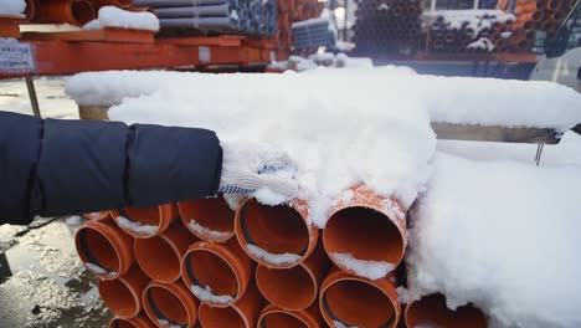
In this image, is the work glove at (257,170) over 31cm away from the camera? Yes
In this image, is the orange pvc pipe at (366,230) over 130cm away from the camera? No
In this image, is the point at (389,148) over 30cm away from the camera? Yes
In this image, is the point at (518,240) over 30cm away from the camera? Yes
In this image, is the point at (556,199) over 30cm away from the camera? Yes
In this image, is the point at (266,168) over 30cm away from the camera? Yes
